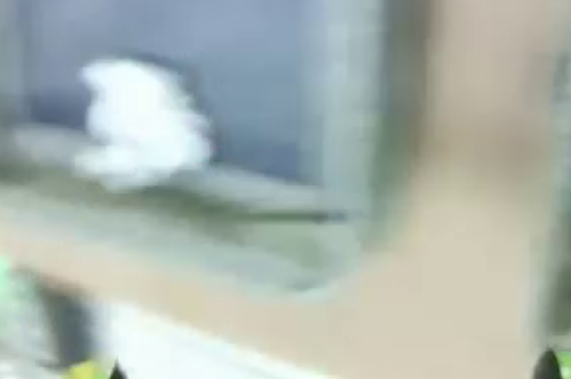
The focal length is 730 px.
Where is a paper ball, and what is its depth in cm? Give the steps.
Location: (141, 119)
Edges: (144, 60), (144, 188)
Size in pixels = 188 - 60 = 128 px
Real size ≈ 7.0 cm
Depth = focal length * real size / size in pixels = 730 * 7.0 / 128 = 39.9 cm
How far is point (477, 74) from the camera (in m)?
0.328
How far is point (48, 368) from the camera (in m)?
0.748
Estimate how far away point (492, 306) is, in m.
0.373
